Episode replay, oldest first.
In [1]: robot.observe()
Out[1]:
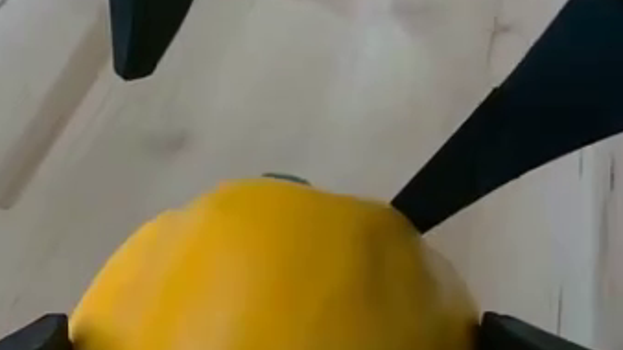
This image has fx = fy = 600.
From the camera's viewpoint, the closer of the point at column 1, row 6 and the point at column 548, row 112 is the point at column 548, row 112.
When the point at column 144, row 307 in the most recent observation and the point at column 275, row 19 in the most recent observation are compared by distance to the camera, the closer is the point at column 144, row 307 in the most recent observation.
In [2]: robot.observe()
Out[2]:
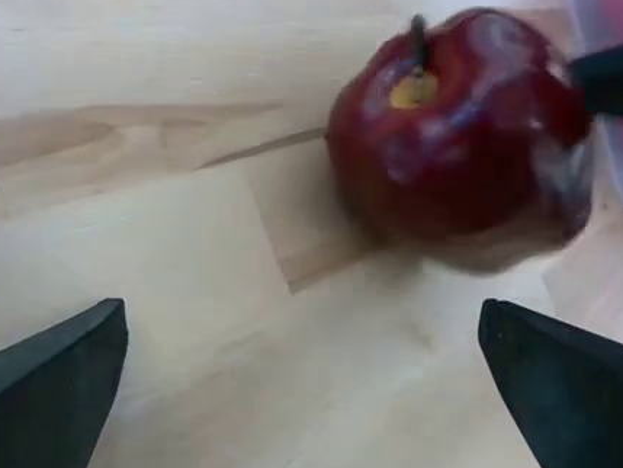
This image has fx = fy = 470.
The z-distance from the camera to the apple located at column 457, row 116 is 12.0 centimetres.
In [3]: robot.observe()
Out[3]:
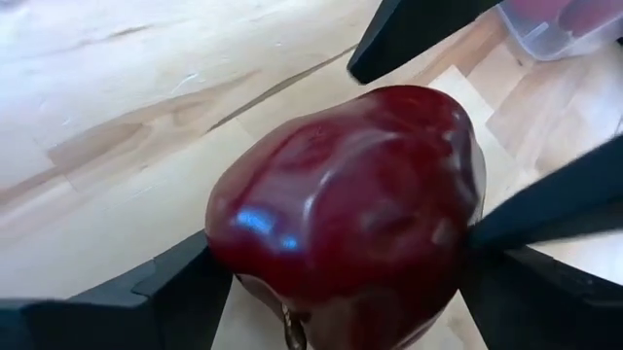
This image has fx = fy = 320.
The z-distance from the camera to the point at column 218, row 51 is 14.8 centimetres.
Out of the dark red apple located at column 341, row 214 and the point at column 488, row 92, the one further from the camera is the point at column 488, row 92.
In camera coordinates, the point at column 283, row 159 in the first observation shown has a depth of 19.2 centimetres.
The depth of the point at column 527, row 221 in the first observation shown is 20.9 centimetres.
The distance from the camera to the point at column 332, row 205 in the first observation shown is 10.2 centimetres.
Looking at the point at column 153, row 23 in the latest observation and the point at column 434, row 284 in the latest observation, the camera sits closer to the point at column 434, row 284 in the latest observation.
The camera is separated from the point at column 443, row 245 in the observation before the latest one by 13.6 centimetres.
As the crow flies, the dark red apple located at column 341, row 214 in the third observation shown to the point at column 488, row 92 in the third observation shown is 21.1 centimetres.
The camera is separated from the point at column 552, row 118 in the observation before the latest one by 12.3 centimetres.
